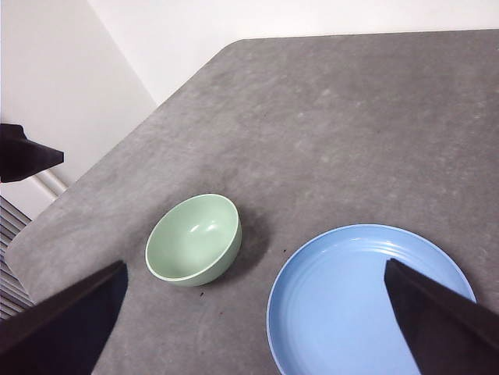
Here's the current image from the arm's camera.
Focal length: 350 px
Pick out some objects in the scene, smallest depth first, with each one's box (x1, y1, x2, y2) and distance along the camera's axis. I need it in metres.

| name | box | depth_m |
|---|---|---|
| blue plate | [267, 224, 475, 375] | 0.381 |
| light green bowl | [145, 194, 242, 286] | 0.526 |

